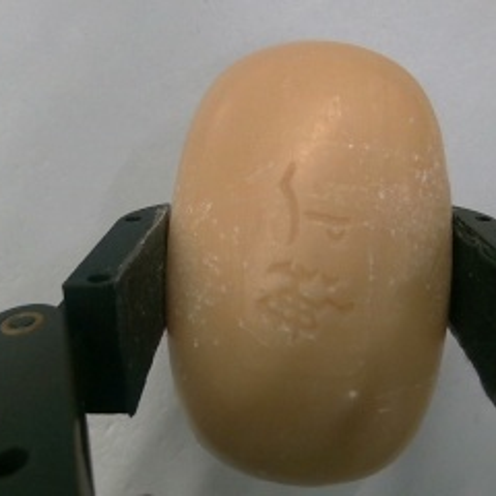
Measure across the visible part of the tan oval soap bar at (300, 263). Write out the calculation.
Real span ≈ 5.7 cm
Endpoints: (168, 263), (449, 263)
Apparent span = 449 - 168 = 281 px
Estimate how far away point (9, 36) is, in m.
0.142
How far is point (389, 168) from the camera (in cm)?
8.3
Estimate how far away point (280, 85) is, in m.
0.087
